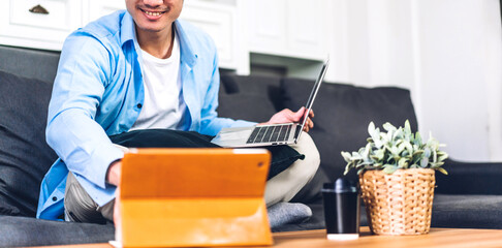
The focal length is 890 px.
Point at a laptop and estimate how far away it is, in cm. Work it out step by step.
Location: (269, 130)
Opposite edges: (220, 146), (328, 63)
Size in the image = sqrt((328 - 220)**2 + (146 - 63)**2) = 136 px
Actual size ~ 31.1 cm
Depth = focal length * actual size / size in the image = 890 * 31.1 / 136 = 203.5 cm
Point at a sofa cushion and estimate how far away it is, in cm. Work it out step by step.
Location: (345, 119)
Opposite edges: (310, 133), (409, 94)
Size in the image = sqrt((409 - 310)**2 + (133 - 94)**2) = 106 px
Actual size ~ 36.8 cm
Depth = focal length * actual size / size in the image = 890 * 36.8 / 106 = 309.0 cm
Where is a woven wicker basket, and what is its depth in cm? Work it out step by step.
Location: (399, 200)
Opposite edges: (363, 198), (432, 202)
Size in the image = sqrt((432 - 363)**2 + (202 - 198)**2) = 69 px
Actual size ~ 14.0 cm
Depth = focal length * actual size / size in the image = 890 * 14.0 / 69 = 180.6 cm
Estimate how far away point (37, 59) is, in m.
2.653
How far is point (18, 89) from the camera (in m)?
2.374
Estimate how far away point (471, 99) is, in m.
3.530
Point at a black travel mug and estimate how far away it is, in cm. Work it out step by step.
Location: (341, 210)
Opposite edges: (339, 179), (344, 239)
Size in the image = sqrt((344 - 339)**2 + (239 - 179)**2) = 60 px
Actual size ~ 11.7 cm
Depth = focal length * actual size / size in the image = 890 * 11.7 / 60 = 173.6 cm
